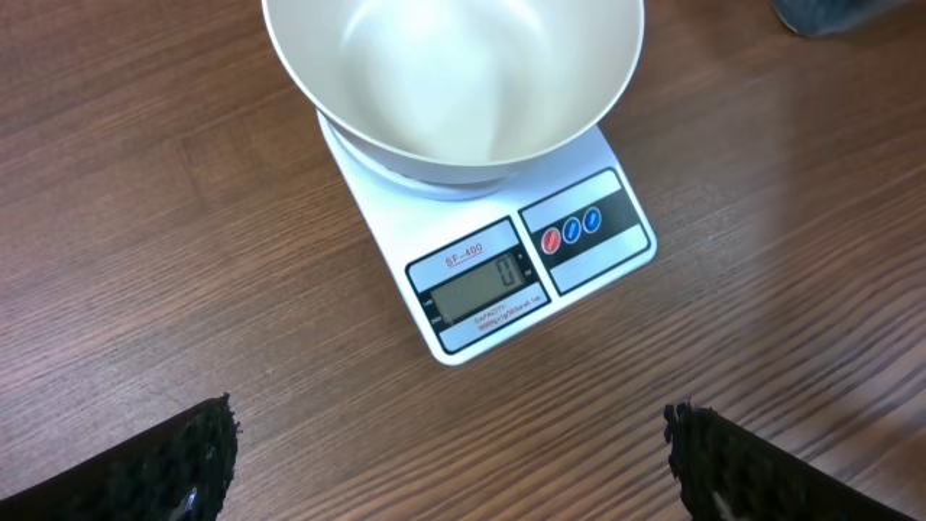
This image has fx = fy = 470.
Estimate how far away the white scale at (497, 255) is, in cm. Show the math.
Physical span ≈ 14.9 cm
Edges: (379, 244), (600, 133)
Span in the image = sqrt((600 - 379)^2 + (244 - 133)^2) = 247 px
Distance from the camera = focal length * physical span / span in the image = 470 * 14.9 / 247 = 28.4 cm
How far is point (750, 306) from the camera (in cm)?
30.1
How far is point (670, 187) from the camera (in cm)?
31.1
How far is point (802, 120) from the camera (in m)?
0.34
